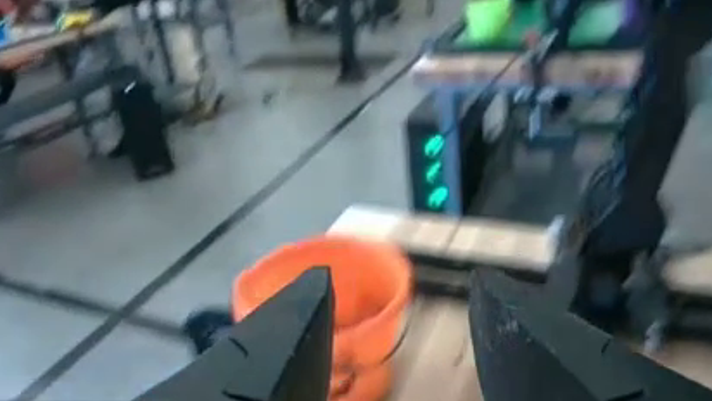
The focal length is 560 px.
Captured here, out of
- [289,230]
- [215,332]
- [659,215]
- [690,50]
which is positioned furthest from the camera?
[289,230]

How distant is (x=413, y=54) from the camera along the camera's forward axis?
4.875 m

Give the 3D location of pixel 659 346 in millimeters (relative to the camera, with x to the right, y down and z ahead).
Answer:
(320, 154, 588)

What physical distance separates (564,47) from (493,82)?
0.239 metres

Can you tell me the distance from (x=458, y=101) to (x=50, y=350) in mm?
1759

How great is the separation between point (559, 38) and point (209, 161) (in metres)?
2.476

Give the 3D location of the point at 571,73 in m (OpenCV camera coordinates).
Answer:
(0.576, -0.340, 1.494)

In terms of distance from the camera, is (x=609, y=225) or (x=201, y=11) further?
(x=201, y=11)

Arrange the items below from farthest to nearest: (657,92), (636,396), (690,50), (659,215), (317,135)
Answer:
(317,135) → (659,215) → (657,92) → (690,50) → (636,396)

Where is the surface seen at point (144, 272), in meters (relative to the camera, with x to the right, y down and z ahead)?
(-0.954, 0.323, 2.515)

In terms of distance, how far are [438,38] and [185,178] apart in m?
2.021

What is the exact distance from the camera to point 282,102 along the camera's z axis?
14.252 feet

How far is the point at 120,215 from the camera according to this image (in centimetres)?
304.9

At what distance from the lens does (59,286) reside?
250.5 centimetres

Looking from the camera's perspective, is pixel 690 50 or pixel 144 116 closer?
pixel 690 50

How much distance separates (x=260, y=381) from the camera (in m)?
0.062

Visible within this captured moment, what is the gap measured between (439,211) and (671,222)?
169.4 cm

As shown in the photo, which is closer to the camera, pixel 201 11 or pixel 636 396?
pixel 636 396

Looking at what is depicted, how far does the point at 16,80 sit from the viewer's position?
3602mm

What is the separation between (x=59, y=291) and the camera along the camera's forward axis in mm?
2458

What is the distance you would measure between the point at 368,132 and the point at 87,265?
5.972 feet

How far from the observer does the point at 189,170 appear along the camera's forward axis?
3483 mm

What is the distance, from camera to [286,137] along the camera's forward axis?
373.6cm
